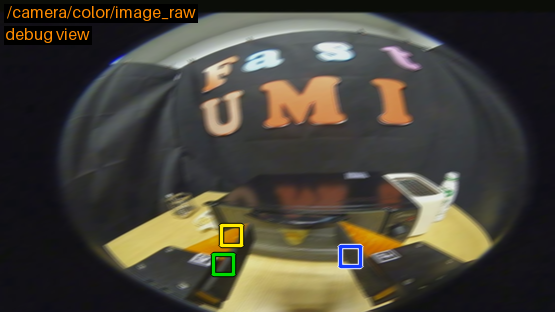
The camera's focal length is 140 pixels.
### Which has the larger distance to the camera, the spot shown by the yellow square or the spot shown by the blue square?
the spot shown by the yellow square

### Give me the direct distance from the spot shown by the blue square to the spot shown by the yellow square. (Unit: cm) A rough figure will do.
about 11 centimeters

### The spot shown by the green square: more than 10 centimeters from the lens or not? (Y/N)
N

